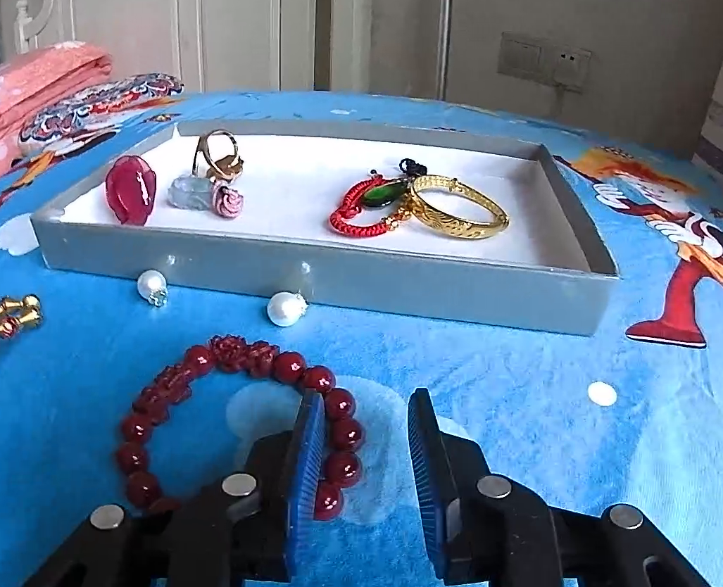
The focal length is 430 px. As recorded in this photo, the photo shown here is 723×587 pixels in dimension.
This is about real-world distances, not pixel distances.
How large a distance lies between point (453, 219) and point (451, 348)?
82 millimetres

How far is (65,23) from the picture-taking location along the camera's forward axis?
1026 millimetres

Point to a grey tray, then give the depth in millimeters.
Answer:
[319,274], 176 millimeters

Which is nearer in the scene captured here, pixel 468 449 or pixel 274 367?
pixel 468 449

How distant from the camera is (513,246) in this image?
22.8 centimetres

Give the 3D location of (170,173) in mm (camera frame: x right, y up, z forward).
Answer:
(-145, 92, 300)

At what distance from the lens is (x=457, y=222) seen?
22.3cm

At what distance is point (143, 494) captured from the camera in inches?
4.25

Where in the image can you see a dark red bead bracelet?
(235,425)

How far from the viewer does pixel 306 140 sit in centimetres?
31.3

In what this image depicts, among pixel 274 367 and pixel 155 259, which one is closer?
pixel 274 367

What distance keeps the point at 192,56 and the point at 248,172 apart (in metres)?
0.896

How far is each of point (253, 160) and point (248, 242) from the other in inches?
6.38

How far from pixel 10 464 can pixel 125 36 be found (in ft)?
4.309

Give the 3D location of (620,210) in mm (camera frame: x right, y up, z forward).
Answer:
(200, 65, 290)

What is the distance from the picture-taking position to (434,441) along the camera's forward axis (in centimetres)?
9.3

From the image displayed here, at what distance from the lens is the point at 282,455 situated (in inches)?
3.53

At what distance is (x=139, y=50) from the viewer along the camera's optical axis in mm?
981

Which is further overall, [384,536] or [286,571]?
[384,536]
